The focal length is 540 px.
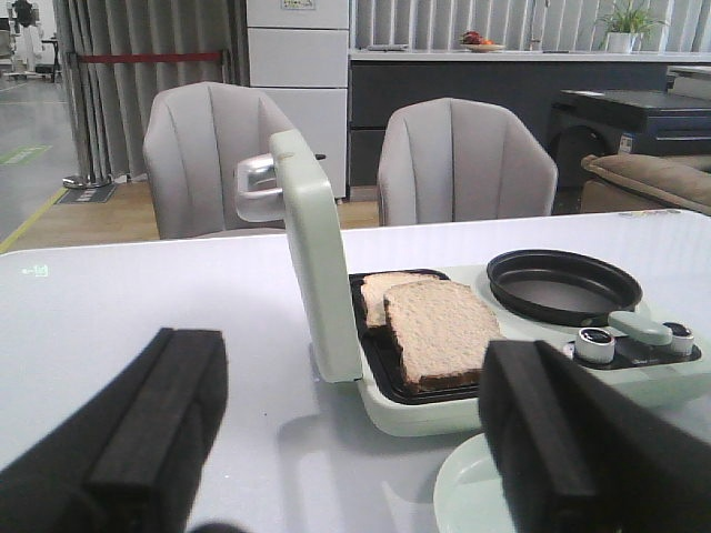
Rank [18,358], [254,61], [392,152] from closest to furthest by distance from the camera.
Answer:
[18,358], [392,152], [254,61]

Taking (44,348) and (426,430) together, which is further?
(44,348)

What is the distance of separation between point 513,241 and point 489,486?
22.71 inches

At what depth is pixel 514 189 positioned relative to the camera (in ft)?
4.75

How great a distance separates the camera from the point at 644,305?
0.60 meters

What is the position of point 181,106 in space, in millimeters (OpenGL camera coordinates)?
(-526, 408, -1647)

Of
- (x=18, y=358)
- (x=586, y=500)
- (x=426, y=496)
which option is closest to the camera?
(x=586, y=500)

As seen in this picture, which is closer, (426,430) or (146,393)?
(146,393)

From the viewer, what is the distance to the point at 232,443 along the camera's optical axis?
477 millimetres

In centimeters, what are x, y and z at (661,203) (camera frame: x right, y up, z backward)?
(92.4, 11.5, -166.5)

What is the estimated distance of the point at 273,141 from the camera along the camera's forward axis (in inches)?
20.69

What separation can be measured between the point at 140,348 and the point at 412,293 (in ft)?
1.04

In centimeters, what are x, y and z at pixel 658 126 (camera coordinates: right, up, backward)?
(106.2, 40.7, -193.5)

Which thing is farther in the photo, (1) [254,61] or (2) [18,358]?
(1) [254,61]

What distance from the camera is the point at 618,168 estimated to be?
1789 mm

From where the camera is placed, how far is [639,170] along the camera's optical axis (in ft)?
5.65

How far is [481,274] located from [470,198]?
85.3 centimetres

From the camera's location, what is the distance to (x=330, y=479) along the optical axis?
44.0cm

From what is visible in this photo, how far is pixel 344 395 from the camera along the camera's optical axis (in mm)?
536

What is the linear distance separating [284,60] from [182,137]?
1666 mm

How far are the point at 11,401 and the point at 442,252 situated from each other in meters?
0.61

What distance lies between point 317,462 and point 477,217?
113.1 cm

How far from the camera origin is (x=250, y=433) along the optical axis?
1.603 feet
